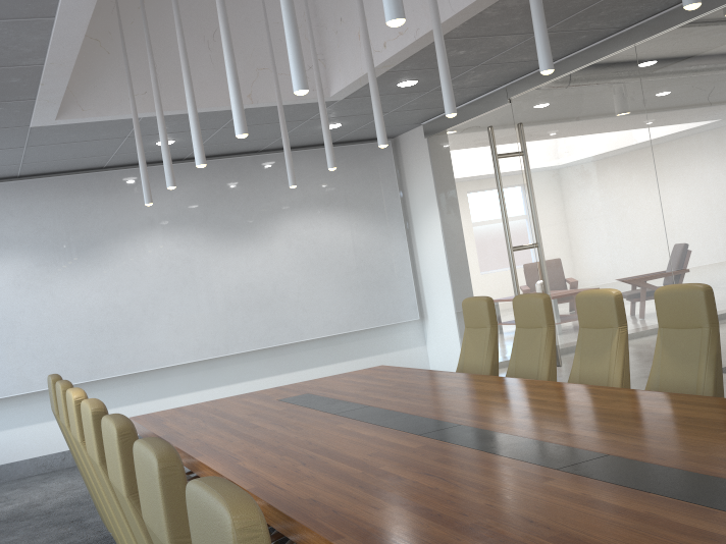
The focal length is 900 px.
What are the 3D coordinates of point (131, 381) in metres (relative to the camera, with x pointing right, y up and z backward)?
(-2.85, -1.34, -11.00)

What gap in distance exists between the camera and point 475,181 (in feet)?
35.2

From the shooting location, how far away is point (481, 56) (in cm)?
815

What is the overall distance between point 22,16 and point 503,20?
11.9 ft

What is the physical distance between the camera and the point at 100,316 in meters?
10.7

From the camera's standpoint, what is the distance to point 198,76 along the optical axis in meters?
8.28

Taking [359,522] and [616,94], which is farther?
[616,94]

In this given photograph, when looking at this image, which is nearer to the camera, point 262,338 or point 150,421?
point 150,421

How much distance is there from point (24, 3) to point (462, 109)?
6648 millimetres

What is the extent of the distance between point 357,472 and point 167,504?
178 cm

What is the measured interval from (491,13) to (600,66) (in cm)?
214

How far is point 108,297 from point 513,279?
4.77 meters

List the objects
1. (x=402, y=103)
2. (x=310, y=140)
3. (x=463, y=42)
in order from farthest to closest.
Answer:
(x=310, y=140), (x=402, y=103), (x=463, y=42)

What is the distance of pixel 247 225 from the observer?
1148 cm

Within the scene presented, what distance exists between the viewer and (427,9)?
22.4ft

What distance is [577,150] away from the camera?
892 cm

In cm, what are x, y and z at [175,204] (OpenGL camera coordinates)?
(-232, 84, -1114)

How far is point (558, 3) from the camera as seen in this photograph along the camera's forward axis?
674 centimetres

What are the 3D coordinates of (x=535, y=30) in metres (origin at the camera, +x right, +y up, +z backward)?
(0.87, 1.22, -4.57)

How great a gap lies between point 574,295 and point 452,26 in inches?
141

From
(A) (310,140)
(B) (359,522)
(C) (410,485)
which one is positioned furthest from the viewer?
(A) (310,140)

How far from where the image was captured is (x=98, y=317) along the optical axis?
35.1 feet

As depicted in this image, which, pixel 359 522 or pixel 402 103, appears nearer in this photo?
pixel 359 522
